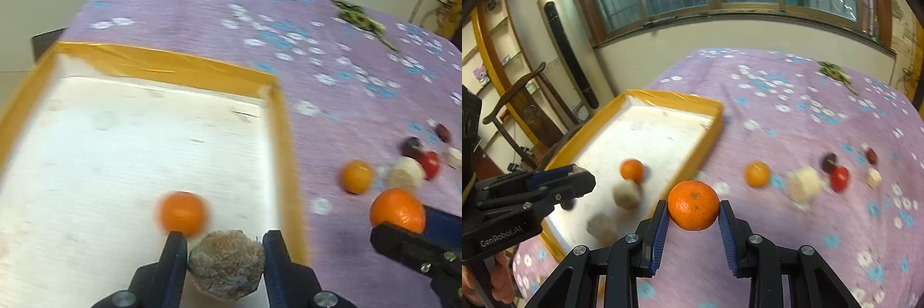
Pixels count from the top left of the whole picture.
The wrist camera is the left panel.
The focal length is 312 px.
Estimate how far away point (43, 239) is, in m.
0.19
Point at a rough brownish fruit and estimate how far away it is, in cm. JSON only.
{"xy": [227, 271], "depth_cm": 11.0}
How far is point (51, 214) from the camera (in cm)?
20.1
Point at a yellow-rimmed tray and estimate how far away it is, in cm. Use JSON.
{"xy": [292, 165], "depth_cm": 23.0}
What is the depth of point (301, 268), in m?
0.09
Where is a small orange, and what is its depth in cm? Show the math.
Location: (183, 211)
Edge pixels: (157, 207), (208, 220)
Span in pixels = sqrt((208 - 157)^2 + (220 - 207)^2) = 53 px
Actual span ≈ 3.5 cm
Depth = focal length * actual span / span in pixels = 312 * 3.5 / 53 = 20.6 cm
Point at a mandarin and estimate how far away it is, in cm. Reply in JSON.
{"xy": [398, 210], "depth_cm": 14.7}
